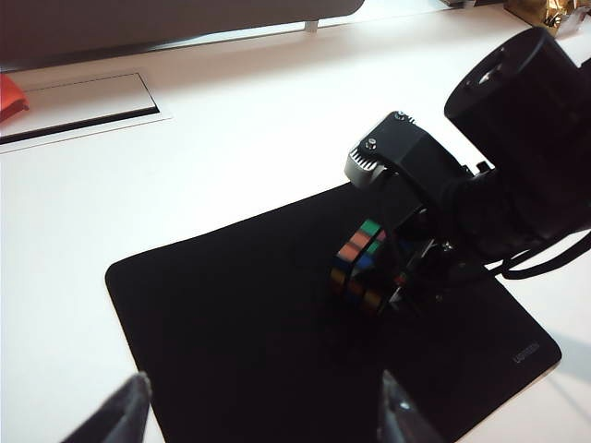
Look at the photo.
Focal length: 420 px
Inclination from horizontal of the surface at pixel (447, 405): 1 degree
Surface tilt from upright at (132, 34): 6 degrees
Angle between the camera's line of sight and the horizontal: 51 degrees
